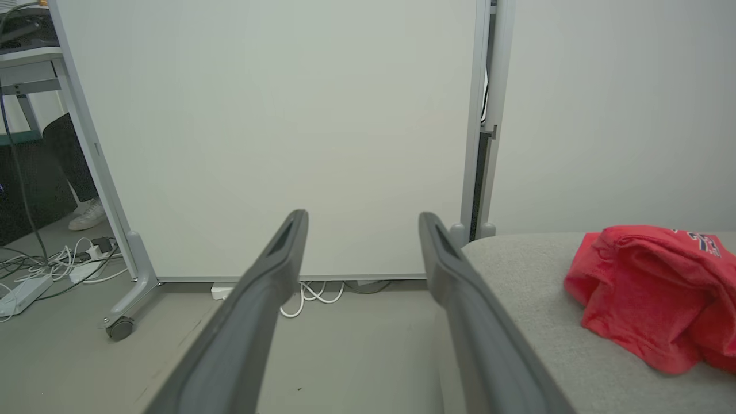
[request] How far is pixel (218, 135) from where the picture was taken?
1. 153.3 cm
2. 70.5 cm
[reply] 2. 70.5 cm
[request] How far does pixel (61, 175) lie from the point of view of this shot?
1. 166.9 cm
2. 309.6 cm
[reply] 1. 166.9 cm
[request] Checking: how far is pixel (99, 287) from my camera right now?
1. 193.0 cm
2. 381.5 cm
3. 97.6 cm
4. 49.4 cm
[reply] 3. 97.6 cm
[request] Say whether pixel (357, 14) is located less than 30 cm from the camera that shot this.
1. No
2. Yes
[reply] 1. No
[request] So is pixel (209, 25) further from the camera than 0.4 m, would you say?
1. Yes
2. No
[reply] 1. Yes
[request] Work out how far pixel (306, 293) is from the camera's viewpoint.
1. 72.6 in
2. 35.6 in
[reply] 2. 35.6 in
